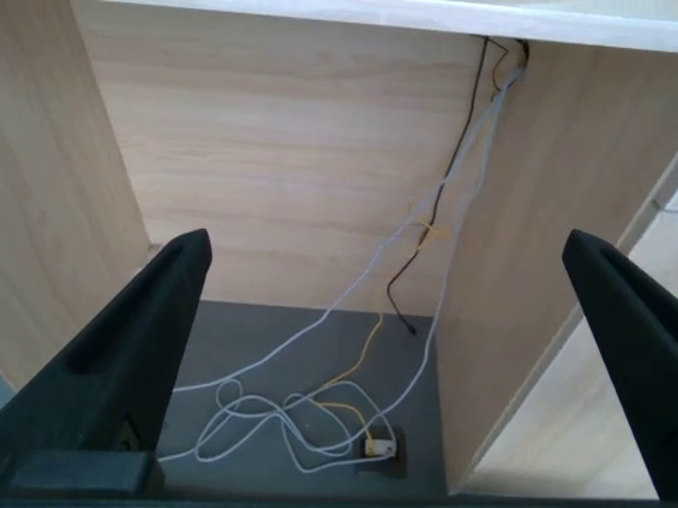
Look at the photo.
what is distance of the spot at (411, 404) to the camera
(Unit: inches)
Its depth is about 44.0 inches.
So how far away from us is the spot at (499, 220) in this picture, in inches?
About 32.0 inches.
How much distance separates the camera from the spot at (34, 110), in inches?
Around 29.0 inches.
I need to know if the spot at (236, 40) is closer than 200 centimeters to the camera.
Yep
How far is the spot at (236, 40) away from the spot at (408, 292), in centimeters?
Looks like 70.1 centimeters.
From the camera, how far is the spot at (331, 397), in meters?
The camera is 1.126 meters from the spot at (331, 397).
